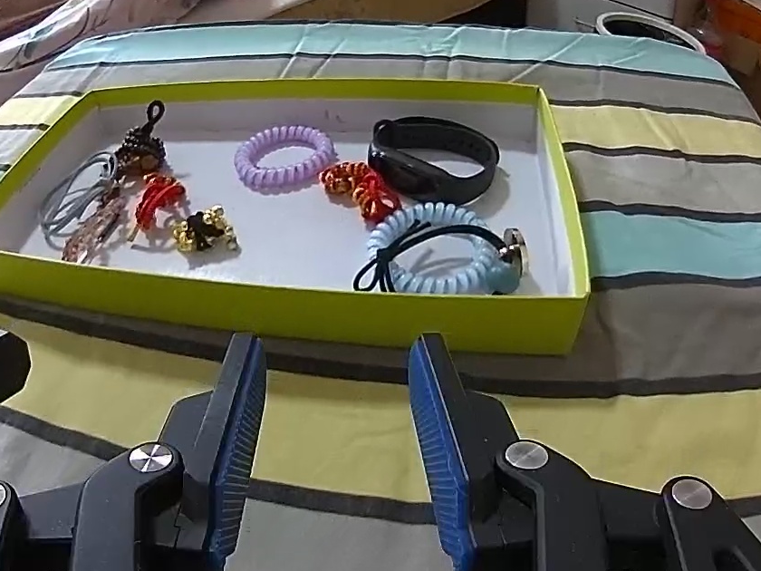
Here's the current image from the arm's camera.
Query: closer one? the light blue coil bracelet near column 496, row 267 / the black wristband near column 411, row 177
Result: the light blue coil bracelet
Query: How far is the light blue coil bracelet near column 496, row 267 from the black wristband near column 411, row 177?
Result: 6.4 cm
